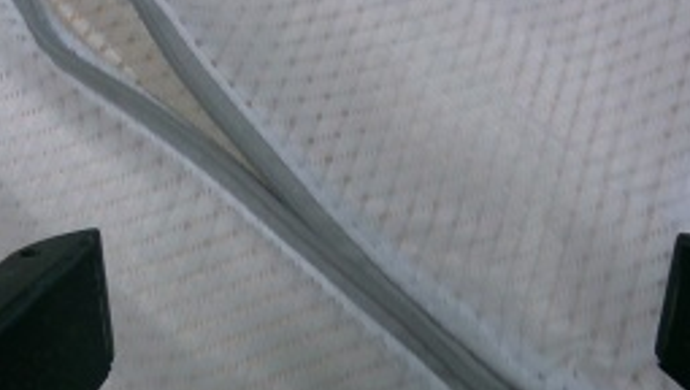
### distance from camera to the point at [547, 307]?
15.7 cm

### What depth would a depth sensor at the camera report for the point at [163, 385]?
14.6 cm

### Quick one: depth of the point at [217, 117]?
16.7 cm

### How far does the point at [217, 117] sit from the point at [52, 41]?
5.2 cm

### what depth is the point at [483, 33] at
18.3 cm

### Could you tell me how far apart the point at [483, 33] and the point at [163, 385] really are?
13.6 cm

